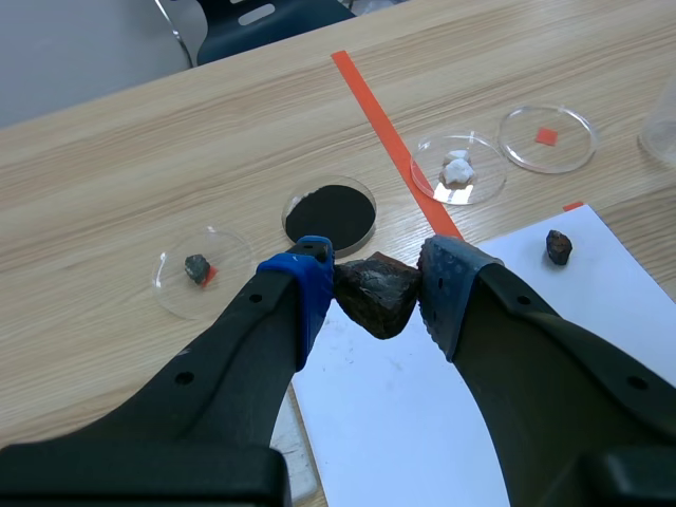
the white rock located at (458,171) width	0.028 metres.
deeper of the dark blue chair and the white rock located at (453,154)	The dark blue chair.
